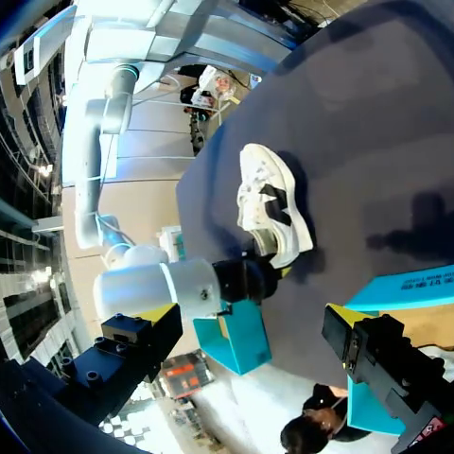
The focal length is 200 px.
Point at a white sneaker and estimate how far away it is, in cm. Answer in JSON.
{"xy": [270, 217], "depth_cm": 40.2}
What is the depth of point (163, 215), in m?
2.226
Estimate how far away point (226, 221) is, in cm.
76.7
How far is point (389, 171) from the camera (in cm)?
29.8
